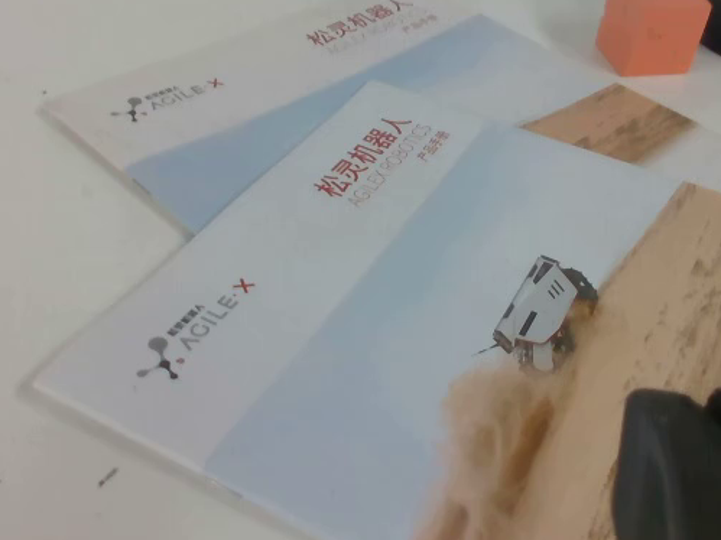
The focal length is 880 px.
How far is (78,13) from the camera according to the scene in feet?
1.446

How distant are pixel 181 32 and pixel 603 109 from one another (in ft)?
0.675

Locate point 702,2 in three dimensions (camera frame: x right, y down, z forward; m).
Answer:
(0.156, -0.122, 0.401)

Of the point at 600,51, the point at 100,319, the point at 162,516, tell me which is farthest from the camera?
the point at 600,51

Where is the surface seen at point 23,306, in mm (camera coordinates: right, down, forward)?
(-114, 13, 302)

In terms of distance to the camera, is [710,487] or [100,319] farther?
[100,319]

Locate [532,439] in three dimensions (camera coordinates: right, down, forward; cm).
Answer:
(5.0, 5.0, 25.8)

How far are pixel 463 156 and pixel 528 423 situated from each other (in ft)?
0.446

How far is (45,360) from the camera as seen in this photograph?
285 millimetres

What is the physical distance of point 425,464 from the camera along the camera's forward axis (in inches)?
9.88

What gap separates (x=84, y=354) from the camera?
28.3 cm

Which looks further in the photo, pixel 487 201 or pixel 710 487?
pixel 487 201

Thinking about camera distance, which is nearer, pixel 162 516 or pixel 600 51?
pixel 162 516

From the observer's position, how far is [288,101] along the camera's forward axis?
39.2 cm

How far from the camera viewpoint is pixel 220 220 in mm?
327

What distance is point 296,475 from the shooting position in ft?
0.822

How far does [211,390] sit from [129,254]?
7.4cm

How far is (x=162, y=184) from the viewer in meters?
0.344

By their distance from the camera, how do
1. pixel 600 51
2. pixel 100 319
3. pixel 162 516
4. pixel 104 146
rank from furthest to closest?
pixel 600 51 → pixel 104 146 → pixel 100 319 → pixel 162 516

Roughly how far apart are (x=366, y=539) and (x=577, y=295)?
11.4 cm

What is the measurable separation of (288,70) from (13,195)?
0.138m

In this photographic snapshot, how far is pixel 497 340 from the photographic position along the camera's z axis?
0.930 feet

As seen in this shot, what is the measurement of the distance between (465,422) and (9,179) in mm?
205
